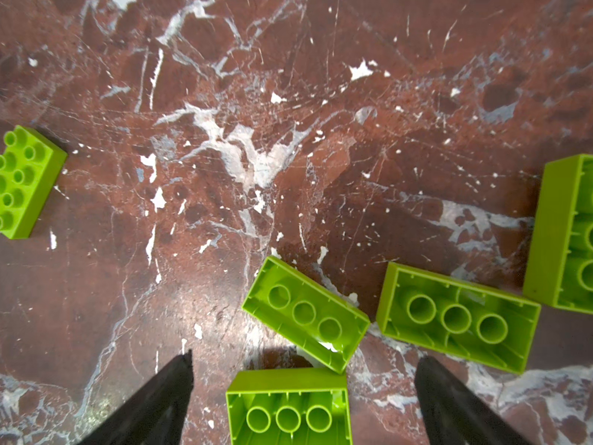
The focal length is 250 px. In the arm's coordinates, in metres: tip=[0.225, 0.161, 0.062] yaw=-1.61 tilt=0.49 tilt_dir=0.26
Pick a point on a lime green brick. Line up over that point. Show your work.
Lime green brick: pixel (288, 406)
Where the gripper would land: (309, 322)
Gap right in the picture ≈ -0.010 m
Gap up in the picture ≈ -0.038 m
Picture right, in the arm's axes = (cos(yaw), sin(yaw)) = (cos(-1.61), sin(-1.61)) = (-0.039, -0.999)
Picture up, in the arm's axes = (-sin(yaw), cos(yaw)) = (0.999, -0.039)
Move = gap right × picture right + gap up × picture up = -0.010 × (-0.039, -0.999) + (-0.038) × (0.999, -0.039) = (-0.038, 0.011) m
Goal = tip + move = (0.225, 0.161) + (-0.038, 0.011) = (0.187, 0.172) m
Distance to move = √((-0.038)² + 0.011²) = 0.040 m
Lined up before the move (within 0.02 m)? 0.040 ≥ 0.02, so no
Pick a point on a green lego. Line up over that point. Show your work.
Green lego: pixel (288, 302)
Where the gripper would land: (309, 322)
Gap right in the picture ≈ -0.011 m
Gap up in the picture ≈ 0.010 m
Picture right, in the arm's axes = (cos(yaw), sin(yaw)) = (cos(-1.61), sin(-1.61)) = (-0.039, -0.999)
Picture up, in the arm's axes = (-sin(yaw), cos(yaw)) = (0.999, -0.039)
Move = gap right × picture right + gap up × picture up = -0.011 × (-0.039, -0.999) + 0.010 × (0.999, -0.039) = (0.010, 0.011) m
Goal = tip + move = (0.225, 0.161) + (0.010, 0.011) = (0.235, 0.172) m
Distance to move = √(0.010² + 0.011²) = 0.015 m
Lined up before the move (within 0.02 m)? 0.015 < 0.02, so yes
